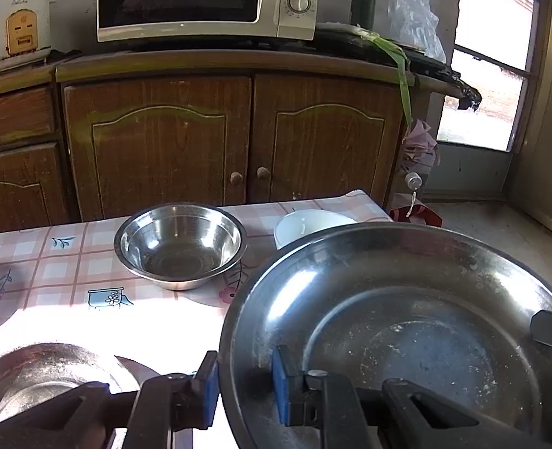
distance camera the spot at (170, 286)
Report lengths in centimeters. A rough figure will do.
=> Roughly 43 cm.
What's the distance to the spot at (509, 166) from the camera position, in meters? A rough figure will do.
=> Roughly 2.00 m.
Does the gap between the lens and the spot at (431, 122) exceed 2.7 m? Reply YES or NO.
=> NO.
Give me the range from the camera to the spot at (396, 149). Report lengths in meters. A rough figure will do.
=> Roughly 0.88 m.
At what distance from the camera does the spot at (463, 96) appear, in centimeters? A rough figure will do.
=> Roughly 81 cm.
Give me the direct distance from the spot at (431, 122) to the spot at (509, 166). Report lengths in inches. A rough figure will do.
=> Roughly 39 in.
